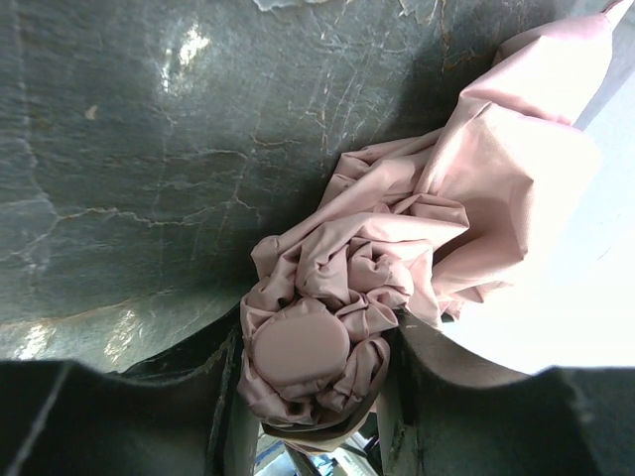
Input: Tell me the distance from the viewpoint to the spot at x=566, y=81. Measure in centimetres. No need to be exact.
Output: 14
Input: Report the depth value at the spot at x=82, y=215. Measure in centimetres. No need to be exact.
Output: 7
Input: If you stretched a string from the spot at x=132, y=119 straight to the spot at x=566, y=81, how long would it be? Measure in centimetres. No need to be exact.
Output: 15
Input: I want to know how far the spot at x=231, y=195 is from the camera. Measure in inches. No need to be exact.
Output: 4
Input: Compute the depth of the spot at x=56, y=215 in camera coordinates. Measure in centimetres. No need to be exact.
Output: 7
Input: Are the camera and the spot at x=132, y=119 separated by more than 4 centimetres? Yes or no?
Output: Yes
